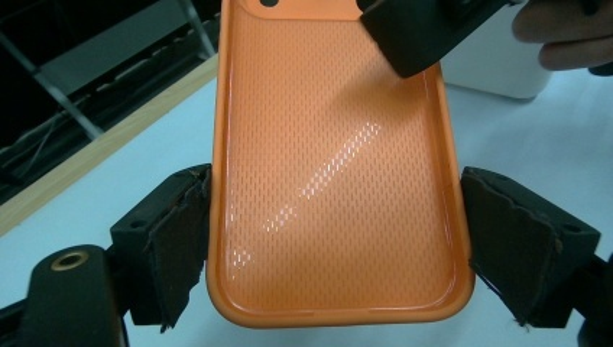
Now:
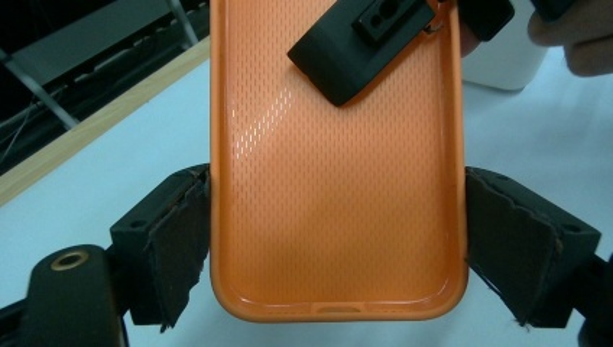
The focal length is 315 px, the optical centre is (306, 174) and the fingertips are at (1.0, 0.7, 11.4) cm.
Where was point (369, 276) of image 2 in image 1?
[373, 281]
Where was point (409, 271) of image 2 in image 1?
[414, 274]
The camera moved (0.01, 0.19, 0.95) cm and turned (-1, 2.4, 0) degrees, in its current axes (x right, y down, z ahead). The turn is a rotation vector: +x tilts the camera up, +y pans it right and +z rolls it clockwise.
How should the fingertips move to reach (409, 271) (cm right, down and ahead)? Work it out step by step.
Same point in image 1: (414, 274)
Lens distortion: small
With the camera's turn undone = (414, 274) rotated by (1, -2.4, 0) degrees = (399, 267)
Parallax in x = 399 - 409 = -10 px
Pixels from centre = 399 - 306 = 93 px
Depth = (focal length × move right - pixels from centre × move ahead) / parallax = (315 × 0.01 - 93 × 0.95) / (-10) = (3.15 - 88.35) / (-10) = -85.2 / (-10) = 8.5 cm
Right of the camera = (x - centre x) × depth / focal length = (409 - 306) × 8.5 / 315 = 2.8 cm
Down from the camera = (y - centre y) × depth / focal length = (271 - 174) × 8.5 / 315 = 2.6 cm
From the fingertips = (right, down, depth) - fingertips = (2.8, 2.6, 8.5) - (1.0, 0.7, 11.4) = (1.8, 1.9, -2.9) cm
Between the fingers? maybe
